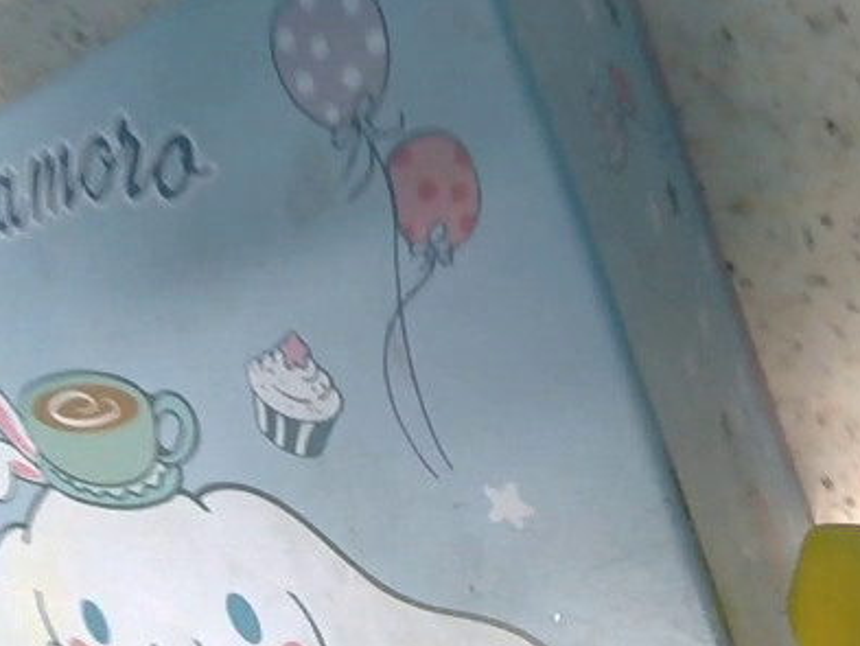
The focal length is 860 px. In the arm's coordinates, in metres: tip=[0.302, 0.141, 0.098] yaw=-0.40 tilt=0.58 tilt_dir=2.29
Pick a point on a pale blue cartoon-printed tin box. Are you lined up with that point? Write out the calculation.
Pale blue cartoon-printed tin box: at (252, 358)
Spot straight below the gripper: (434, 501)
Offset right in the picture ~ -0.026 m
Offset up in the picture ~ 0.015 m
Picture right, in the arm's axes = (cos(yaw), sin(yaw)) = (cos(-0.40), sin(-0.40)) = (0.921, -0.389)
Picture up, in the arm's axes = (-sin(yaw), cos(yaw)) = (0.389, 0.921)
Move = offset right * picture right + offset up * picture up = -0.026 * (0.921, -0.389) + 0.015 * (0.389, 0.921) = (-0.018, 0.024) m
Goal = tip + move = (0.302, 0.141) + (-0.018, 0.024) = (0.284, 0.165) m
Distance to move = sqrt((-0.018)**2 + 0.024**2) = 0.030 m
Lined up (within 0.02 m)? 0.030 >= 0.02, so no
